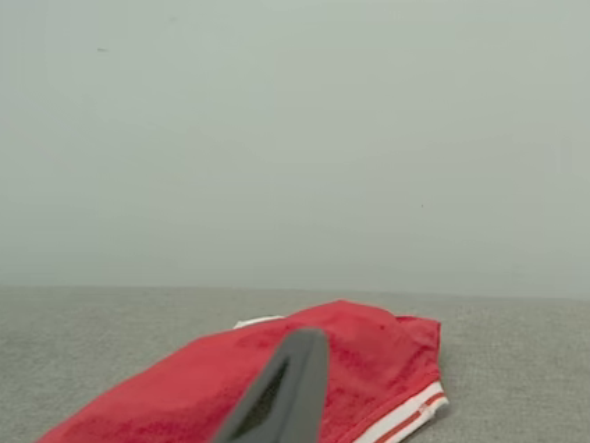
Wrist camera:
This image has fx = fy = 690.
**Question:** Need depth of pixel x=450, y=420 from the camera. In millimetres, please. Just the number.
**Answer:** 345

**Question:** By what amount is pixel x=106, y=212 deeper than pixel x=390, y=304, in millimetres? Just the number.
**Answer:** 250

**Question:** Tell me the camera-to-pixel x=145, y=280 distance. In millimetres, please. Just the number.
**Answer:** 768

